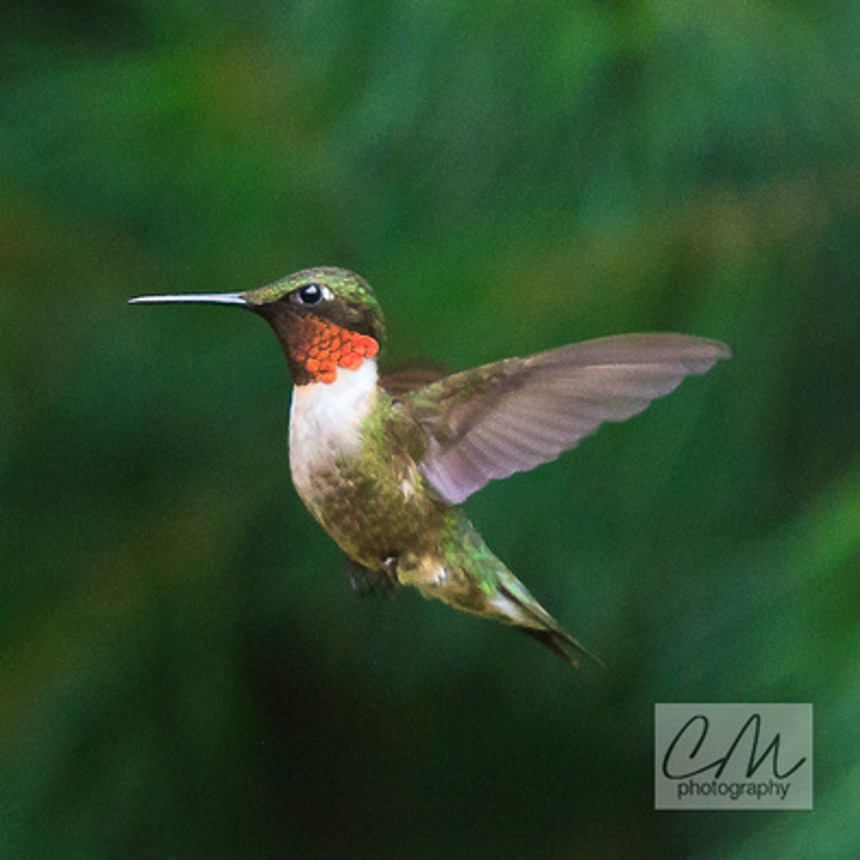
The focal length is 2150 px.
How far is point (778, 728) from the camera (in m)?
0.444
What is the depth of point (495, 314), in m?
0.448
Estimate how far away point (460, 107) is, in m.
0.369
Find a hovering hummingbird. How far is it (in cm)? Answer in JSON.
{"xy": [436, 434], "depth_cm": 30.7}
